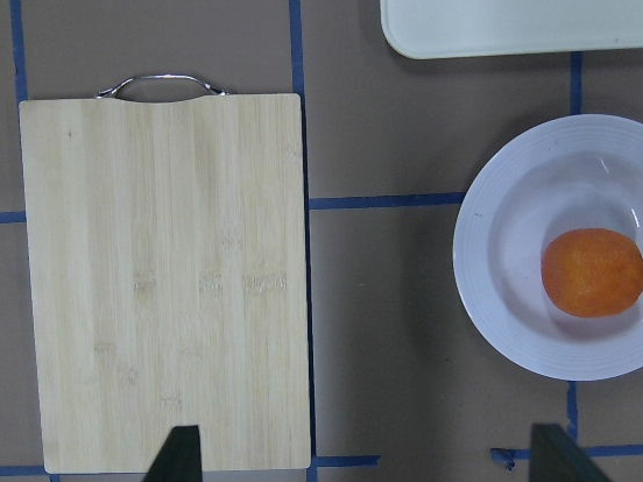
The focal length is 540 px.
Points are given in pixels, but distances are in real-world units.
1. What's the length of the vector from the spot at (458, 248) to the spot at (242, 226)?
Approx. 18.5 cm.
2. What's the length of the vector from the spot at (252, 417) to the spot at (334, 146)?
Approx. 25.4 cm.
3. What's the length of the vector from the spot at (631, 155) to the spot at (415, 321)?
Approx. 22.8 cm.
